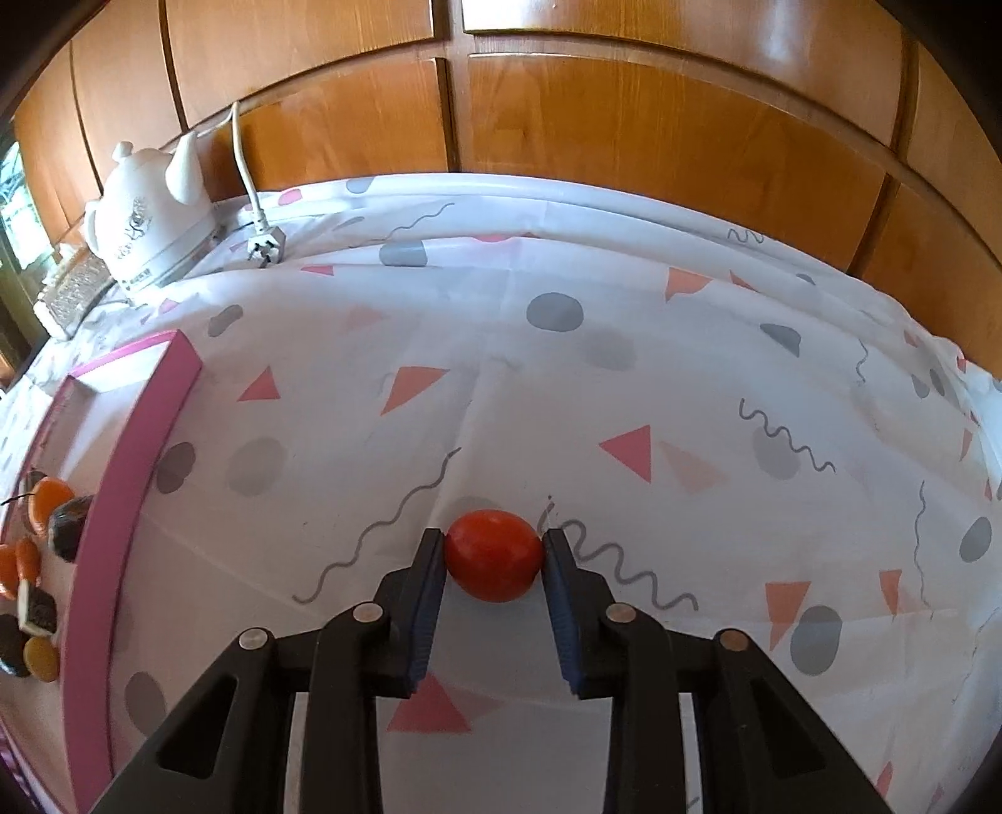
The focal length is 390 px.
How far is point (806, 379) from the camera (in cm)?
16.0
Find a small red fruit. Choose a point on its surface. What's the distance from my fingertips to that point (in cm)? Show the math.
Where the fingertips would meet: at (495, 542), depth ≈ 12.9 cm
Small red fruit: at (492, 549), depth ≈ 10.7 cm
Ahead = object depth − fingertip depth = 10.7 − 12.9 = -2.2 cm
Right of the fingertips ≈ -0.1 cm
Down from the fingertips ≈ -0.4 cm
Total distance = √(ahead² + right² + down²) = √((-2.2)² + (-0.1)² + (-0.4)²) = 2.2 cm
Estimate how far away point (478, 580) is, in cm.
10.7
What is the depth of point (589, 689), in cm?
6.1
